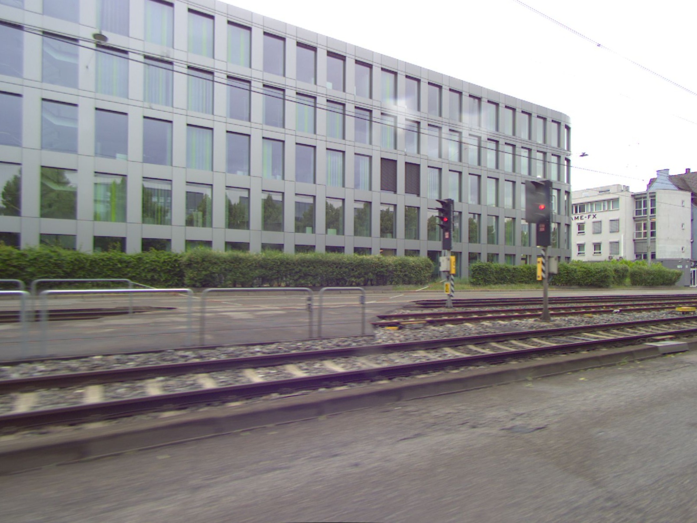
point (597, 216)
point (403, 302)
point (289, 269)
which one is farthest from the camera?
point (597, 216)

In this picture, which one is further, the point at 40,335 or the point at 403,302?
the point at 403,302

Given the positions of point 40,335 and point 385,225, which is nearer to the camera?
point 40,335

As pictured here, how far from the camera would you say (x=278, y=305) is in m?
12.5

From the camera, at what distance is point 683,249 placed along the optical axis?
206 ft

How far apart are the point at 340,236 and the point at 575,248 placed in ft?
165

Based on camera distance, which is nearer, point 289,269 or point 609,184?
point 289,269

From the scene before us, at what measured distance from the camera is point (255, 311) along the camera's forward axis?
10.8 m

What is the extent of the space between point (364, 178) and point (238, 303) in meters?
22.9

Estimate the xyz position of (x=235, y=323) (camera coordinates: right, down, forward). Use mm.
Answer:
(-2296, 1205, 8601)

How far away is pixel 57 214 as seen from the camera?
75.2 feet

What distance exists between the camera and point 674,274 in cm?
4442

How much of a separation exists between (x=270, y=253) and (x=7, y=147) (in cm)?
1465

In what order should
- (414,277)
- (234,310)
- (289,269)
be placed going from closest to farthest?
1. (234,310)
2. (289,269)
3. (414,277)

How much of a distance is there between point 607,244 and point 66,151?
66.8 metres

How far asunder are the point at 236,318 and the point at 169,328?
185 cm

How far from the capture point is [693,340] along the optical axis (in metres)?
8.82

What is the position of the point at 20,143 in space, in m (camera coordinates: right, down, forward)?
(-17.28, -5.98, 22.07)

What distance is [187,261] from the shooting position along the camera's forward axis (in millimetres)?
20800

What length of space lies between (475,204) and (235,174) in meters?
22.7

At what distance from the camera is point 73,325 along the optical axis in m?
7.83

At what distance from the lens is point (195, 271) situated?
67.4 ft

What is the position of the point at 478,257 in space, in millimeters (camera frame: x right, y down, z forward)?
(9893, -279, 32978)
